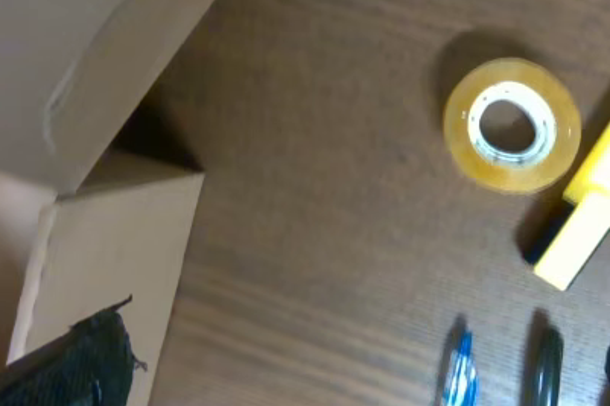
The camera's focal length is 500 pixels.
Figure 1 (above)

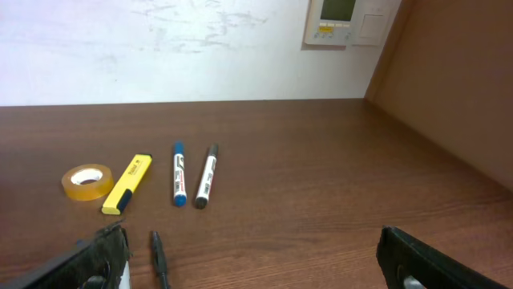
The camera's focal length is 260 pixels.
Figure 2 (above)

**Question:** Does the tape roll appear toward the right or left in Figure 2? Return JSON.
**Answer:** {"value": "left"}

